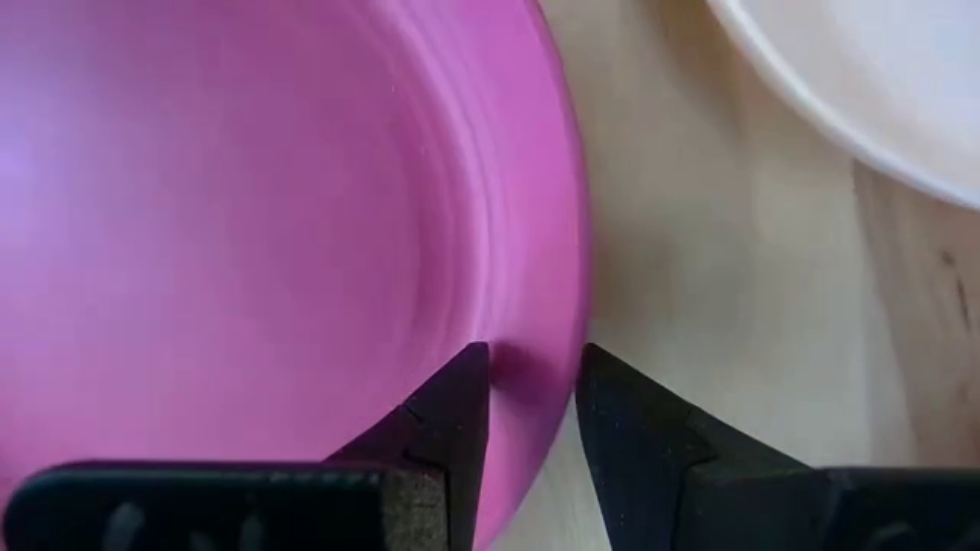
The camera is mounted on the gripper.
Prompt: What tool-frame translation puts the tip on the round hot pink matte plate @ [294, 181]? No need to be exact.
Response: 6 cm left, 4 cm up and 2 cm forward in the gripper frame.

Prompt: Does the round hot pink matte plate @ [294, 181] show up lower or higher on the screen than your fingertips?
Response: In the photo, the round hot pink matte plate @ [294, 181] appears higher than the fingertips.

